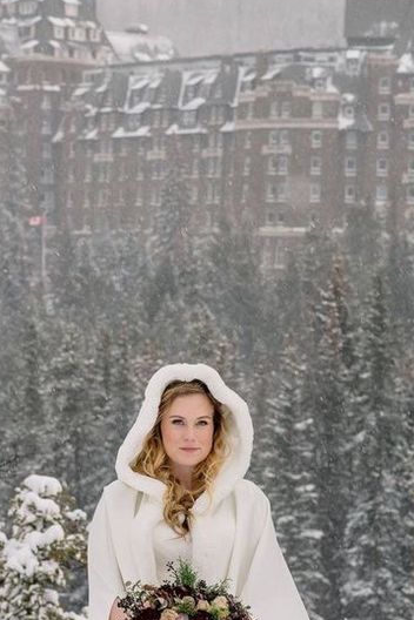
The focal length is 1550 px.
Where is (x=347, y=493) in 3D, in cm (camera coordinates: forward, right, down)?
(5687, 515, 674)

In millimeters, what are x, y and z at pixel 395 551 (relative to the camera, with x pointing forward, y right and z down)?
(53339, 6498, 8305)

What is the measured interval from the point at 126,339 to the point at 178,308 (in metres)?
14.7

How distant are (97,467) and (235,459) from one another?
1865 inches

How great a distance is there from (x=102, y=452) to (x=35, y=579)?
36943 mm

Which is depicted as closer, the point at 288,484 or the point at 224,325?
the point at 288,484

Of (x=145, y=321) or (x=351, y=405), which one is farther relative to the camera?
(x=145, y=321)

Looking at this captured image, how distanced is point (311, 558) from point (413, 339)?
16534mm

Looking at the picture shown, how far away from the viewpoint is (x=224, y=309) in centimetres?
7989

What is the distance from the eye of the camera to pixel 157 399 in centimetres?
492

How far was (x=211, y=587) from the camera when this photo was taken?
463 cm

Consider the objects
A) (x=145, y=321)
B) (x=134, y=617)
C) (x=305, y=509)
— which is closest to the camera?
(x=134, y=617)

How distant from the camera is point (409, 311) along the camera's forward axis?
247 ft

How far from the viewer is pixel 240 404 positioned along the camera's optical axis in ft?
16.2

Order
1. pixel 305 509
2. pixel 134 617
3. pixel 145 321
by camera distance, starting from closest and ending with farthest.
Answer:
pixel 134 617 < pixel 305 509 < pixel 145 321

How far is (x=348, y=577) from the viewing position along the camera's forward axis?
52.9 meters

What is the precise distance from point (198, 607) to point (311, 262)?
3001 inches

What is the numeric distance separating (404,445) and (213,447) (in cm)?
5105

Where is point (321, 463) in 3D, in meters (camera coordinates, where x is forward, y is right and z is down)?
(57.99, 4.28, 5.73)

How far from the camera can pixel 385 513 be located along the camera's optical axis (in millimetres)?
53540

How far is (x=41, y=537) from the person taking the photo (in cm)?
1509

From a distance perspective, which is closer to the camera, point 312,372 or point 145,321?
point 312,372

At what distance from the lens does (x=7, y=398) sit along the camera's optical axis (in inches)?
2280
